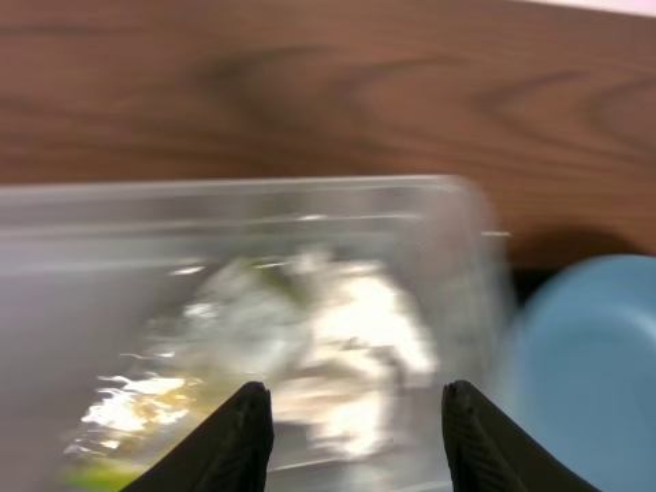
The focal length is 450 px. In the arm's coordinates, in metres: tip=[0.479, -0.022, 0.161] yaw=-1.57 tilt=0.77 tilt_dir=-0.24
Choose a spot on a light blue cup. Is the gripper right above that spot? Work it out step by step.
Light blue cup: at (648, 381)
Spot straight below the gripper: (290, 389)
Error right in the image ~ 0.242 m
Error up in the image ~ 0.004 m
Image right, in the arm's axes = (cos(yaw), sin(yaw)) = (cos(-1.57), sin(-1.57)) = (0.001, -1.000)
Image up, in the arm's axes = (-sin(yaw), cos(yaw)) = (1.000, 0.001)
Move = error right * image right + error up * image up = 0.242 * (0.001, -1.000) + 0.004 * (1.000, 0.001) = (0.004, -0.242) m
Goal = tip + move = (0.479, -0.022) + (0.004, -0.242) = (0.483, -0.264) m
Length of the move = sqrt(0.004**2 + (-0.242)**2) = 0.242 m
Lined up (within 0.02 m)? 0.242 >= 0.02, so no
